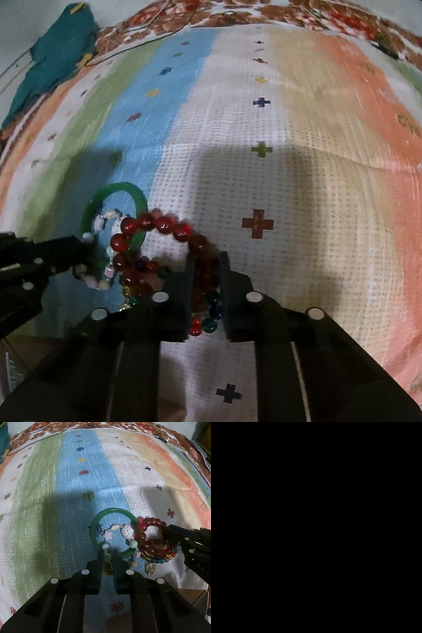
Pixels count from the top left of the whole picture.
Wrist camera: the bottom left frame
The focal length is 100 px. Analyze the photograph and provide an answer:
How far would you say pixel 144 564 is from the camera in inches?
5.06

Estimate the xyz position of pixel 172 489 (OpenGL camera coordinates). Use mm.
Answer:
(152, 88, -180)

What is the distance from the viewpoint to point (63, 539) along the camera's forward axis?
12.7 cm

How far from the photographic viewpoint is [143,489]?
167 mm

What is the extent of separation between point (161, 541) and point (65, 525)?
14.6 cm

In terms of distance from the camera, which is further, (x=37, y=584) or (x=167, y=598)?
(x=37, y=584)

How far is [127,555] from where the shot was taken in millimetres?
129

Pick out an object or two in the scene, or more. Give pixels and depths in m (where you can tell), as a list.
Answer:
- cardboard box (193, 597)
- striped blanket (56, 487): 0.152 m
- gold pendant (149, 568): 0.127 m
- pastel charm bracelet (118, 542)
- green bangle (109, 511)

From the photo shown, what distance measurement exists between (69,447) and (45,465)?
3.68 inches

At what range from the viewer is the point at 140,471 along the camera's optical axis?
0.184 metres

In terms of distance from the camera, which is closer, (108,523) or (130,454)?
(108,523)

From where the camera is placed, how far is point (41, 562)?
0.360 ft

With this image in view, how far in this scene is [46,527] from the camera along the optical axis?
0.128 metres

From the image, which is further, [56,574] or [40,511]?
[40,511]

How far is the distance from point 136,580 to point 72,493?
0.497 feet

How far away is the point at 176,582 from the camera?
12.2cm

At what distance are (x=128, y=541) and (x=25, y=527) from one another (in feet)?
0.524

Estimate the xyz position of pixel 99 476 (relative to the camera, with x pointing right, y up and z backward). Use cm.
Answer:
(-1.2, 9.5, -16.8)
